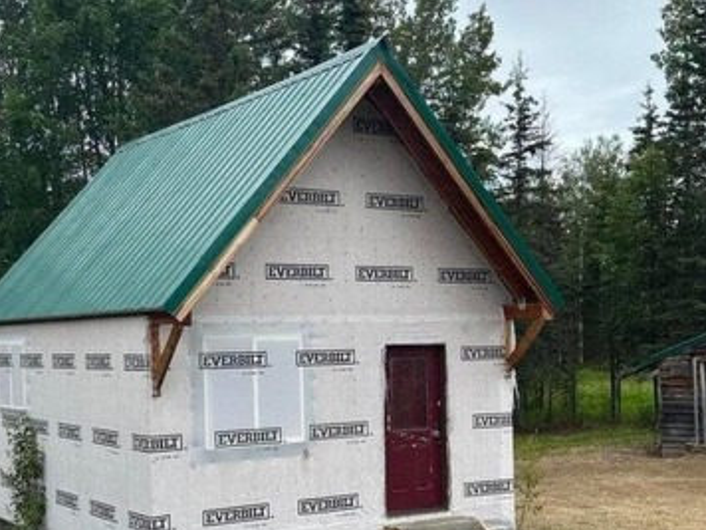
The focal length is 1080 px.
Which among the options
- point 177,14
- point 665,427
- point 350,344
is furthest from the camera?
point 177,14

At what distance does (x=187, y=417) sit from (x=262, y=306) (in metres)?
1.53

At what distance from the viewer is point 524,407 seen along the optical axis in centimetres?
3722

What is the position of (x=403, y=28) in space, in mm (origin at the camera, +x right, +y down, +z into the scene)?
(1858, -8569, 40519)

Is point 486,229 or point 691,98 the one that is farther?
point 691,98

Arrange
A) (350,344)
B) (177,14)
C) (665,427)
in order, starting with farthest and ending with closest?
(177,14), (665,427), (350,344)

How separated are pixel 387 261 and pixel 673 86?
30.7 m

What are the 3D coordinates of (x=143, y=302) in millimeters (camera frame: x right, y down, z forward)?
(-2151, 398, 11086)

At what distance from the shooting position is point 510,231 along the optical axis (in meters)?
13.1

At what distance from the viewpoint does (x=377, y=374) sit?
12.7 metres

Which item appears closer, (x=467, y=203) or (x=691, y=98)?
(x=467, y=203)

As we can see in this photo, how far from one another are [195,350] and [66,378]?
2619mm

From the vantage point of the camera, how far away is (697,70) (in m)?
39.9

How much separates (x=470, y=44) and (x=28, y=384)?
29751 millimetres

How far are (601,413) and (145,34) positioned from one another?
2074 cm

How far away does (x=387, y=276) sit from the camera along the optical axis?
12.9 metres

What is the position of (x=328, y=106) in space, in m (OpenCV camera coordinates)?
(-0.27, -1.69, 11.87)

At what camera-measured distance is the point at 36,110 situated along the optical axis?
36307 millimetres

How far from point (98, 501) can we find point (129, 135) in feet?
78.4

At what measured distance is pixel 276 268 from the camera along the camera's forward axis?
12156mm

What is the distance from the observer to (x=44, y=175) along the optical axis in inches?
1421

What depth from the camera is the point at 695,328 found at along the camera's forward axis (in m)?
35.8

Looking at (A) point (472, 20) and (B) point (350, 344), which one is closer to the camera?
(B) point (350, 344)
